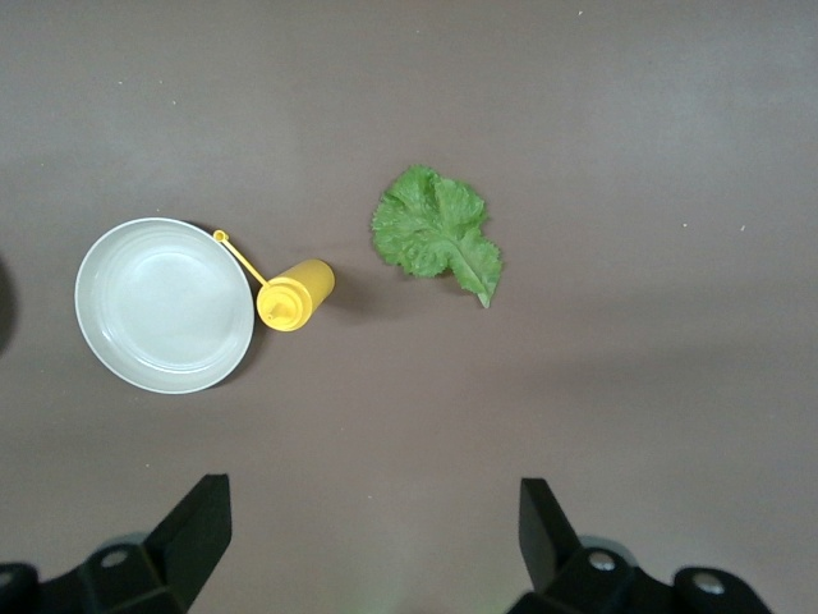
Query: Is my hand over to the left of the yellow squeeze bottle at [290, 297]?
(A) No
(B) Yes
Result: A
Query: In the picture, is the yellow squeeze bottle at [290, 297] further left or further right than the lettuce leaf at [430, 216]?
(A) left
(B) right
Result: A
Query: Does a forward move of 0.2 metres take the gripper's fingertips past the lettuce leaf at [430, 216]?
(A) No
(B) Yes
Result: A
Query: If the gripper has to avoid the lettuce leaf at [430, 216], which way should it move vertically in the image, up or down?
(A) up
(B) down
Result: B
